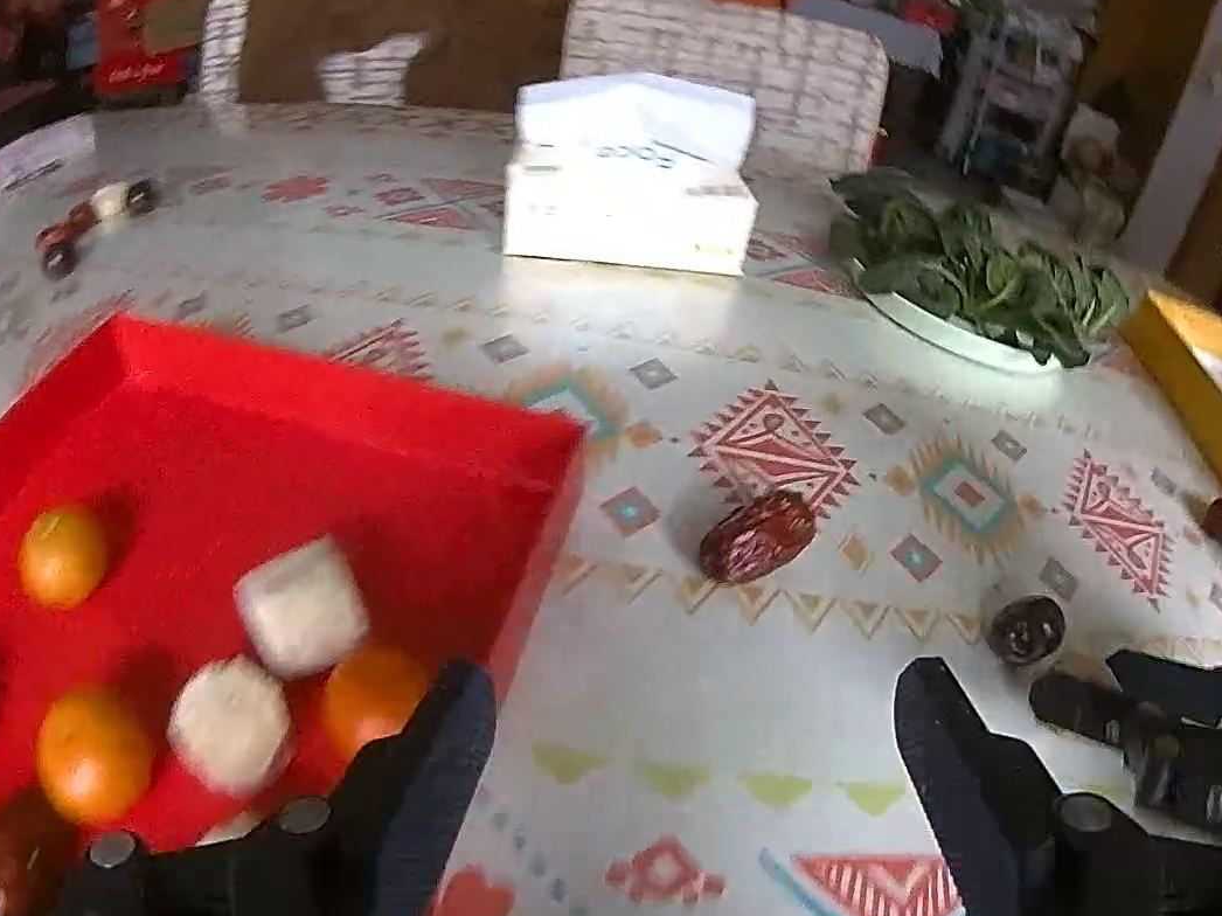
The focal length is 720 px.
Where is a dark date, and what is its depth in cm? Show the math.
Location: (773, 527)
Edge pixels: (702, 572), (809, 508)
Apparent size = √((809 − 702)² + (572 − 508)²) = 125 px
Real size ≈ 4.3 cm
Depth = focal length × real size ÷ apparent size = 720 × 4.3 ÷ 125 = 24.8 cm
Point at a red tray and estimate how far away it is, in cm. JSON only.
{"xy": [216, 453], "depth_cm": 23.4}
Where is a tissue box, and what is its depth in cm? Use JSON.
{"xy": [631, 206], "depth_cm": 36.7}
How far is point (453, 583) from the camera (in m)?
0.220
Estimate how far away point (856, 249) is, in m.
0.429
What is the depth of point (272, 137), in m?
0.494
